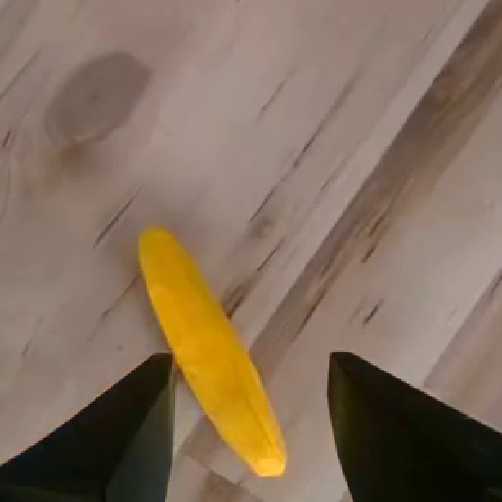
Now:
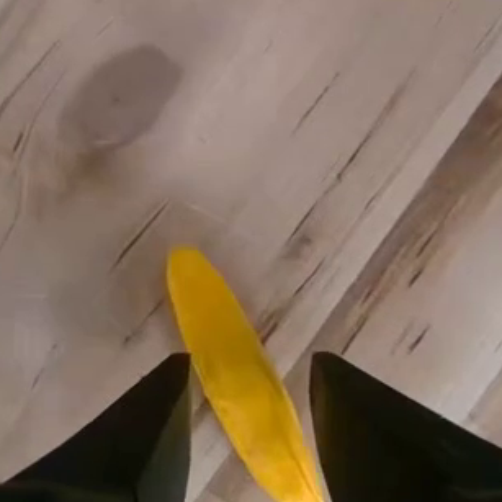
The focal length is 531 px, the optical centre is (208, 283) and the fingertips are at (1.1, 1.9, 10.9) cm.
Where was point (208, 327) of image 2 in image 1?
[178, 302]
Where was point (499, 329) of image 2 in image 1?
[450, 301]
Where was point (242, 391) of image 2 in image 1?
[208, 357]
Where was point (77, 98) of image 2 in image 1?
[59, 98]
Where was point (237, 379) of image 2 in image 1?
[203, 346]
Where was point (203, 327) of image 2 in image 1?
[174, 302]
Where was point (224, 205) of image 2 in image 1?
[191, 191]
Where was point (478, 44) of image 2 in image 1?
[421, 41]
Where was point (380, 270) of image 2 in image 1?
[336, 248]
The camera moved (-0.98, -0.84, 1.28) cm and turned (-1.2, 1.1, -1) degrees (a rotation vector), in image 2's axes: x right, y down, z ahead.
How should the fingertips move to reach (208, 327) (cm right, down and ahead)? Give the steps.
Match in image 1: (178, 302)
Lens distortion: small
With the camera's turn undone = (178, 302) rotated by (1.2, -1.1, 1) degrees = (168, 290)
Shift in x = 168 − 208 = -40 px
Pixels from centre = 168 − 208 = -40 px
Depth = (focal length × move right − pixels from centre × move ahead) ÷ shift = (531 × (-0.98) − (-40) × 1.28) ÷ (-40) = (-520.38 − (-51.2)) ÷ (-40) = -469.18 ÷ (-40) = 11.7 cm
Right of the camera = (x − centre x) × depth ÷ focal length = (208 − 208) × 11.7 ÷ 531 = 0.0 cm
Down from the camera = (y − centre y) × depth ÷ focal length = (327 − 283) × 11.7 ÷ 531 = 1.0 cm
From the fingertips = (right, down, depth) − fingertips = (0.0, 1.0, 11.7) − (1.1, 1.9, 10.9) = (-1.1, -0.9, 0.8) cm
Between the fingers? maybe
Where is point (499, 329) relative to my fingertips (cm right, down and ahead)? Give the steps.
Match in image 1: (450, 301)
Lens distortion: small
With the camera's turn undone = (450, 301) rotated by (1.2, -1.1, 1) degrees = (437, 294)
Shift in x = 437 − 499 = -62 px
Pixels from centre = 437 − 208 = 229 px
Depth = (focal length × move right − pixels from centre × move ahead) ÷ shift = (531 × (-0.98) − 229 × 1.28) ÷ (-62) = (-520.38 − 293.12) ÷ (-62) = -813.5 ÷ (-62) = 13.1 cm
Right of the camera = (x − centre x) × depth ÷ focal length = (499 − 208) × 13.1 ÷ 531 = 7.2 cm
Down from the camera = (y − centre y) × depth ÷ focal length = (329 − 283) × 13.1 ÷ 531 = 1.1 cm
From the fingertips = (right, down, depth) − fingertips = (7.2, 1.1, 13.1) − (1.1, 1.9, 10.9) = (6.1, -0.8, 2.2) cm
Between the fingers? no
